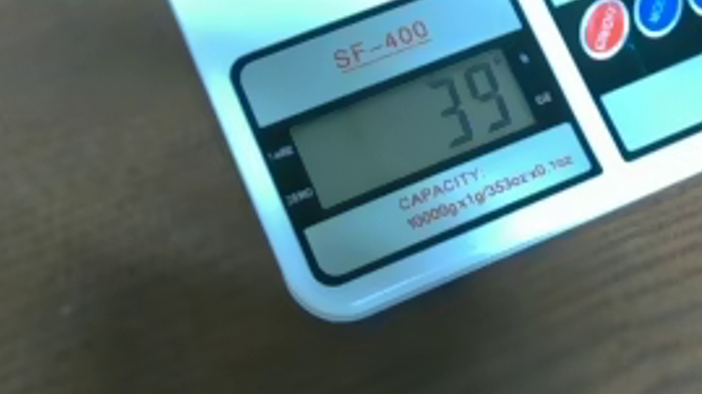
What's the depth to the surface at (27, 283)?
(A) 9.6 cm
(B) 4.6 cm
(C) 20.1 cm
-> (C)
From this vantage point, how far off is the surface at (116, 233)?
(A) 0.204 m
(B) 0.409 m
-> (A)
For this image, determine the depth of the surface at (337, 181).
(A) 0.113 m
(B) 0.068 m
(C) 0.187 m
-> (C)
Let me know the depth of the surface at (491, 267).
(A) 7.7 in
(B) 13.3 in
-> (A)
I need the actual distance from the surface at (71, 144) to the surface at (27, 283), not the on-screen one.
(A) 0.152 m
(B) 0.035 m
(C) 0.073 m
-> (B)
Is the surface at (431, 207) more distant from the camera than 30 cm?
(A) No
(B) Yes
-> (A)
